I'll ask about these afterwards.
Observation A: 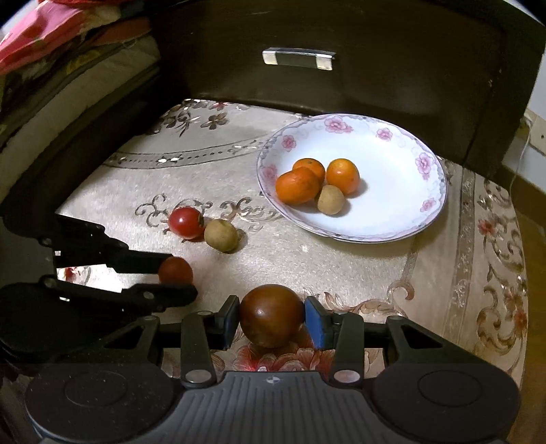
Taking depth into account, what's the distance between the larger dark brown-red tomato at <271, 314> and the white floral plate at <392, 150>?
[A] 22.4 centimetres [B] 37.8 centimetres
A
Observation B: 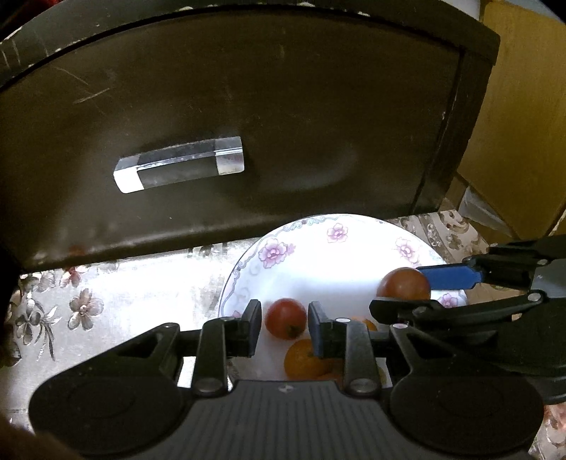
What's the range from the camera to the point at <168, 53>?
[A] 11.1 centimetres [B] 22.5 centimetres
A
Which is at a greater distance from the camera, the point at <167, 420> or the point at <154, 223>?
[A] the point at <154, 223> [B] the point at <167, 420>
A
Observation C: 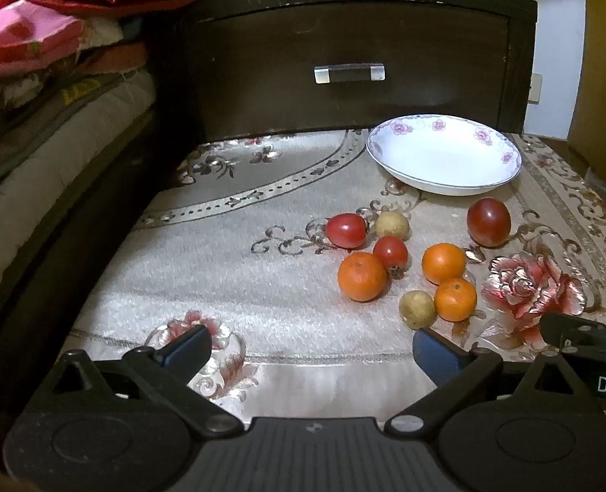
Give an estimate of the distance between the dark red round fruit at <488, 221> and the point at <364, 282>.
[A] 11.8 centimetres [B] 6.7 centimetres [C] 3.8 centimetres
A
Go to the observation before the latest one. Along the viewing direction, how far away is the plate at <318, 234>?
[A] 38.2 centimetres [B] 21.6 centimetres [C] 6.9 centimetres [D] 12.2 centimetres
B
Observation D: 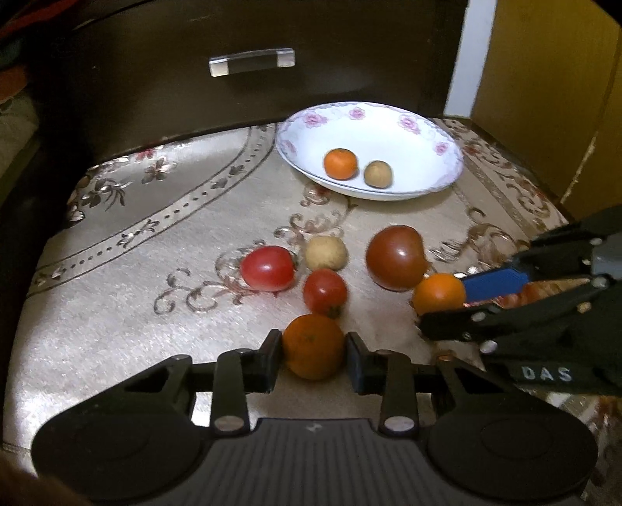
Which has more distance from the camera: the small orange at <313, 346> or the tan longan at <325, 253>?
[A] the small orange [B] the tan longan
B
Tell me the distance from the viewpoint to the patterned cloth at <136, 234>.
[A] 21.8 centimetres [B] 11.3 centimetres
A
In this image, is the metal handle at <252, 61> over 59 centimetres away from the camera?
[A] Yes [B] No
B
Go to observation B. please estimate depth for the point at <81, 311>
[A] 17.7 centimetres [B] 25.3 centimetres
A
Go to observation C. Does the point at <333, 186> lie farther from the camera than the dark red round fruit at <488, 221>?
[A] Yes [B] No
A
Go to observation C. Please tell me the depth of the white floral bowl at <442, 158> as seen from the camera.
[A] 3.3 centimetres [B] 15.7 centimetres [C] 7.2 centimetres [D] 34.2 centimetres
D
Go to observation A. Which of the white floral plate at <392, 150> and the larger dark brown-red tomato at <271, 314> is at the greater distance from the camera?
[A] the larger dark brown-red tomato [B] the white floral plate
B
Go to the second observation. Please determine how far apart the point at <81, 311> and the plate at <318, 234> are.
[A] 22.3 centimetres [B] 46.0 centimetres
A
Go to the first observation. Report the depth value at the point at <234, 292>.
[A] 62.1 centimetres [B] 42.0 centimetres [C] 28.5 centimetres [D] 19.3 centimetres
D
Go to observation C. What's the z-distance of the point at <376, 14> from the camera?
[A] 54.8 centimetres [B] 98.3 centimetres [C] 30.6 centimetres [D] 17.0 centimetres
C
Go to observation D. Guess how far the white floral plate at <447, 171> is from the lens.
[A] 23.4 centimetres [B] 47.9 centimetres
A
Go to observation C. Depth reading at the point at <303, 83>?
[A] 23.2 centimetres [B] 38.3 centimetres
B
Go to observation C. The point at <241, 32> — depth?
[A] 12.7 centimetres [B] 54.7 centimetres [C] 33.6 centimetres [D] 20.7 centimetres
C
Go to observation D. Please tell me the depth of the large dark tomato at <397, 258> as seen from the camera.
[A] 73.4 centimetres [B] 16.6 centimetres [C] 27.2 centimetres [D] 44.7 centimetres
B
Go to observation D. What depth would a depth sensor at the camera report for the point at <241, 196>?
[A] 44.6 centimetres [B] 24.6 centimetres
B
